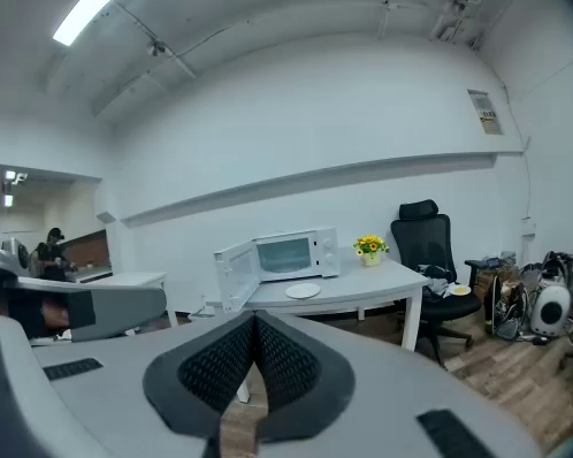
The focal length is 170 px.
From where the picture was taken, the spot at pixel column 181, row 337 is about 6.7 cm away.
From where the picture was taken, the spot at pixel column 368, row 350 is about 6.5 cm away.
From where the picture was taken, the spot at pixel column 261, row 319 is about 10.2 cm away.
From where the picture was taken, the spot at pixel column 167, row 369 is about 4.2 cm away.
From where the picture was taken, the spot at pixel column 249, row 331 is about 10.0 cm away.
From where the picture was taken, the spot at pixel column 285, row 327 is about 9.2 cm away.
